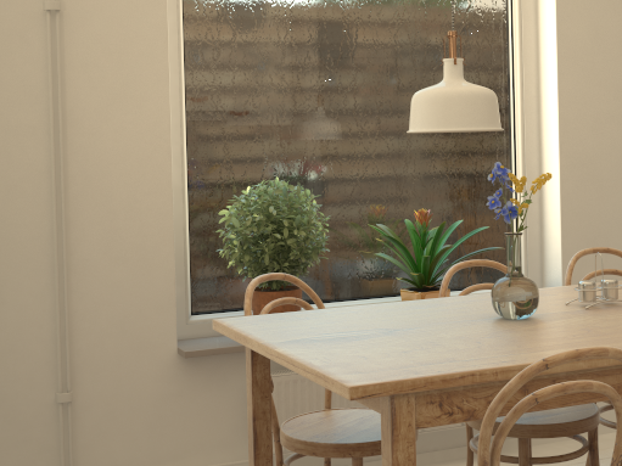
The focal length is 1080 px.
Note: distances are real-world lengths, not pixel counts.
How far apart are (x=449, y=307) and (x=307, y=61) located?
1437 mm

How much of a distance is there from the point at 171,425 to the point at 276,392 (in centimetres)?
37

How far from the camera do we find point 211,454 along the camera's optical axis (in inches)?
148

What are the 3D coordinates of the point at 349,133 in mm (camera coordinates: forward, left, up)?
(4066, -148, 378)

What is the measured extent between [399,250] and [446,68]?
146cm

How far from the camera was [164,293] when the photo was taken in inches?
145

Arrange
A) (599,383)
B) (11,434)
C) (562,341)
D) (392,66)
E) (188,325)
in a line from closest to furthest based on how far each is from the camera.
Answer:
(599,383)
(562,341)
(11,434)
(188,325)
(392,66)

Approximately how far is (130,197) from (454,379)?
1811mm

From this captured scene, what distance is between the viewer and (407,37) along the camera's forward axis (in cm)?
413

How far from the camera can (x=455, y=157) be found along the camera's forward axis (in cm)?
424

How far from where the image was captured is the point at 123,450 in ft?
12.0

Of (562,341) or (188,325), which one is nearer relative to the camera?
(562,341)

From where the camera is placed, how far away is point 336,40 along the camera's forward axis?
402 cm

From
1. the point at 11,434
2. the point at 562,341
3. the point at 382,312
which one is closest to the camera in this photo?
the point at 562,341

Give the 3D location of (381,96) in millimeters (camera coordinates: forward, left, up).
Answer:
(4106, -271, 523)

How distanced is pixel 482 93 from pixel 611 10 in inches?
81.3

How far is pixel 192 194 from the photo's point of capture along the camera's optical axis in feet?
12.7

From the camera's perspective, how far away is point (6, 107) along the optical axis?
3.45 m

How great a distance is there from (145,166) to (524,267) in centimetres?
163

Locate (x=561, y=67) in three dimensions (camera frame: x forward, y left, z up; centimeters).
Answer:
(419, -99, 65)

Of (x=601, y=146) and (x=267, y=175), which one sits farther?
(x=601, y=146)

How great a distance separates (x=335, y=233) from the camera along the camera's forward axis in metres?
4.07

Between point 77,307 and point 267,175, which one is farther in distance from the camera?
point 267,175
